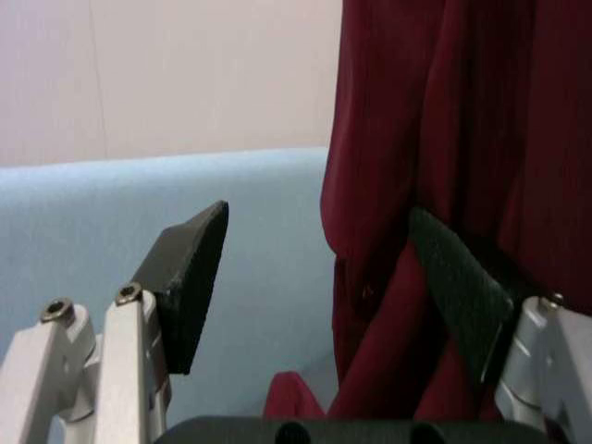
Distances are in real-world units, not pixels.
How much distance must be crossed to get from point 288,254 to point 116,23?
0.450 metres

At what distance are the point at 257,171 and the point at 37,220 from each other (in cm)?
33.3

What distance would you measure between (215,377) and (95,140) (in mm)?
381

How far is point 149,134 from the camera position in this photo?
0.580 m

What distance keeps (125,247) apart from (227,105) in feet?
1.120

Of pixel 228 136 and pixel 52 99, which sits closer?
pixel 52 99

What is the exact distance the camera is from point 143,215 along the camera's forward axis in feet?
1.502

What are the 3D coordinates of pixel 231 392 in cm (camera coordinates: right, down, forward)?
(-11.6, 23.7, 56.1)

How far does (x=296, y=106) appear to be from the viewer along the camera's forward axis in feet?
2.623

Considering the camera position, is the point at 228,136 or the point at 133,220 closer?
the point at 133,220

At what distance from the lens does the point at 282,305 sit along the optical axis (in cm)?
61.6

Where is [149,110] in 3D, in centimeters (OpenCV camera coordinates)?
(-27.9, -16.5, 57.7)

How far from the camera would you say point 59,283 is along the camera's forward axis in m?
0.396

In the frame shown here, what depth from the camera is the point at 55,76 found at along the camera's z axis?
483 mm

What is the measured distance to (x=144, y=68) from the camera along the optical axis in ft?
1.858

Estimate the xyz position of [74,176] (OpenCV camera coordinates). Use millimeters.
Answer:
(-310, -51, 420)

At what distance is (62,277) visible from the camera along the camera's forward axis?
398 mm

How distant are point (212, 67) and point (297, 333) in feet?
1.538

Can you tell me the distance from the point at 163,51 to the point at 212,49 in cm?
10.5

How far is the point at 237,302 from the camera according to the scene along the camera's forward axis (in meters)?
0.554
